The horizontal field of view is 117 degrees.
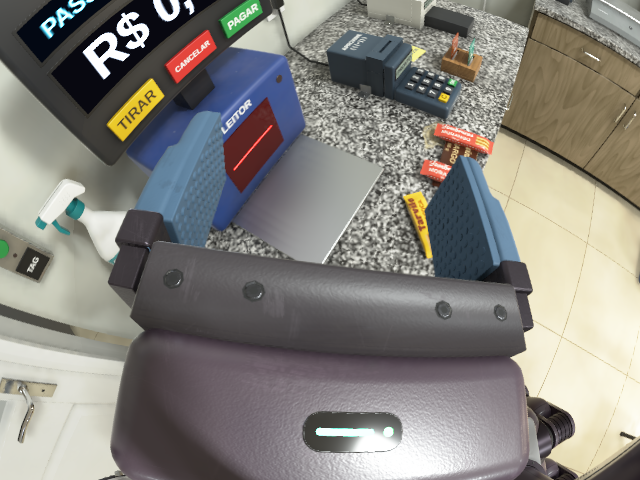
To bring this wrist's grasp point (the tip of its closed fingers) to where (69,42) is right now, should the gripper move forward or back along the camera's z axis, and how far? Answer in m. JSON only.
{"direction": "forward", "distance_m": 0.087}

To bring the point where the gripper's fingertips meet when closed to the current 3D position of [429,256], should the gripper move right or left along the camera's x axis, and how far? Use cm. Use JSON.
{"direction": "right", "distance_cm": 17.6}

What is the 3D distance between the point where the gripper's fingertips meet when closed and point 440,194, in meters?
0.05

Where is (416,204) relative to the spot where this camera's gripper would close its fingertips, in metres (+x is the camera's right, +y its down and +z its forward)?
(0.163, -0.031, 0.406)

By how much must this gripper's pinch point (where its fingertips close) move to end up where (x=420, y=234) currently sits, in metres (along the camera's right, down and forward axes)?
(0.163, 0.022, 0.385)

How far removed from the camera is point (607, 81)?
33.47 inches

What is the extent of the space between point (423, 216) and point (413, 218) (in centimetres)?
1.8

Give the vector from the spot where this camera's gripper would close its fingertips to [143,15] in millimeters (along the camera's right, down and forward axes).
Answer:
(-222, -242, 143)

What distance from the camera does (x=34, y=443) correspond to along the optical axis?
0.42 meters

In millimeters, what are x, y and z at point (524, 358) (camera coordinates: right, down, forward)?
(923, 535, 1138)

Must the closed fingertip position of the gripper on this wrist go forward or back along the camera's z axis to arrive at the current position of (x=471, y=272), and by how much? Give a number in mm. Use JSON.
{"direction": "back", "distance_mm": 27}

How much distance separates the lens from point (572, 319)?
114.8 cm

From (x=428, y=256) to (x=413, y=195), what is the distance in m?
0.12

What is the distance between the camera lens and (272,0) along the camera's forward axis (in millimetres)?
614

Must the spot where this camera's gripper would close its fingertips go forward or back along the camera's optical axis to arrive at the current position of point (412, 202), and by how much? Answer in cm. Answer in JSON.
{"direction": "forward", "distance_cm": 40.9}

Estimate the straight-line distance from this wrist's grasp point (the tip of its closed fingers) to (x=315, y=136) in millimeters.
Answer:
555

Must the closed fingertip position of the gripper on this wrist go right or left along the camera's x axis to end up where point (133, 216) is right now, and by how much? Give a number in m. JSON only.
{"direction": "left", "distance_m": 0.057}

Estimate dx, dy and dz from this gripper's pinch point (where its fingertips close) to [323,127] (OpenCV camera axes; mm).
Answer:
(1, -214, 528)

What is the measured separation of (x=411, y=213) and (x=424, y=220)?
0.03 m

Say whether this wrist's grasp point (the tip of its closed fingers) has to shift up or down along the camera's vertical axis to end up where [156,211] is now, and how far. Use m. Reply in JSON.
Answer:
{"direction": "down", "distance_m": 0.024}
